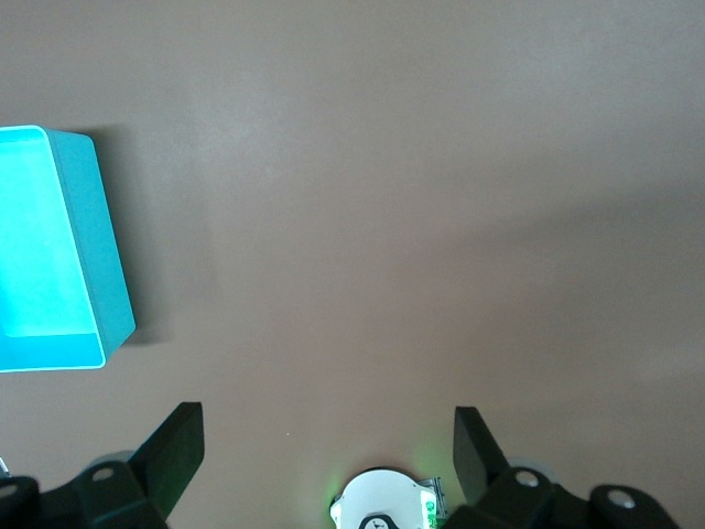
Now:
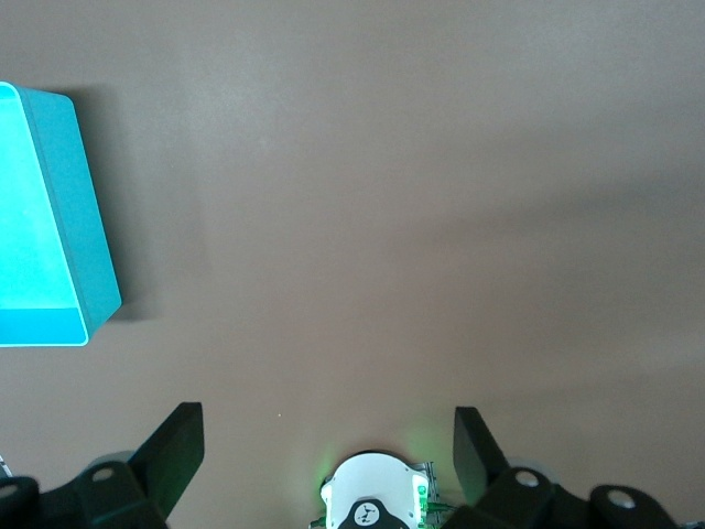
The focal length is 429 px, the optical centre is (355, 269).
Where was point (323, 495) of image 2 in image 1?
[332, 514]
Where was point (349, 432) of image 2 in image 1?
[357, 449]
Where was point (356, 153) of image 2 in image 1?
[355, 179]
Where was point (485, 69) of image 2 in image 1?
[472, 99]
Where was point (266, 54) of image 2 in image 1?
[269, 92]
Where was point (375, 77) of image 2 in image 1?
[370, 110]
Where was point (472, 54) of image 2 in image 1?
[459, 86]
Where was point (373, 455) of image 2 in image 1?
[381, 472]
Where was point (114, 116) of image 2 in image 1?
[130, 152]
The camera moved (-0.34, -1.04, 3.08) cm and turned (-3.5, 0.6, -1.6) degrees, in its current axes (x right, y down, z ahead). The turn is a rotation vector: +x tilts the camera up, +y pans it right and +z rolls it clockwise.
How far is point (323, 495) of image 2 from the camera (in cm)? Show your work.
In image 1: (332, 514)
Lens distortion: small
With the camera's turn undone = (332, 514) rotated by (3.5, -0.6, 1.6) degrees = (322, 480)
Parallax in y = 480 - 495 = -15 px
Pixels from centre = 480 - 269 = 211 px
Depth = (focal length * move down - pixels from centre * move ahead) / parallax = (429 * (-1.04) - 211 * 3.08) / (-15) = (-446.16 - 649.88) / (-15) = -1096.04 / (-15) = 73.1 cm
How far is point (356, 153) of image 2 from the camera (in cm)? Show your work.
In image 1: (355, 179)
Lens distortion: small
With the camera's turn undone = (355, 179) rotated by (3.5, -0.6, 1.6) degrees = (353, 151)
Parallax in x = 353 - 356 = -3 px, too small to triangulate
Depth ~ 56.1 cm
